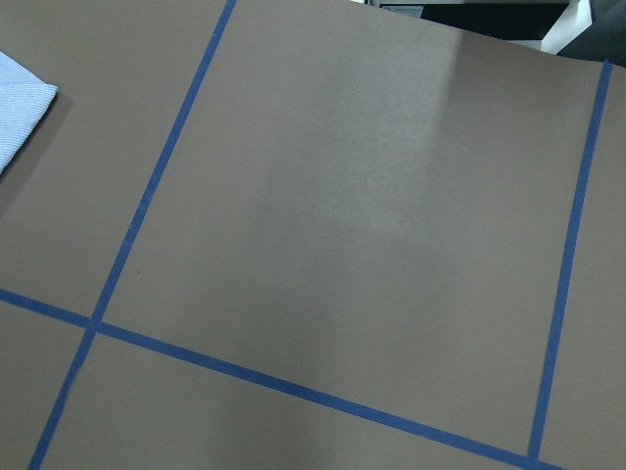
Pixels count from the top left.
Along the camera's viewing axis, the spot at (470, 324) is 40.9 cm out.
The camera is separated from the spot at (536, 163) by 44.6 cm.
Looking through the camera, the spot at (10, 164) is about 44.5 cm away.
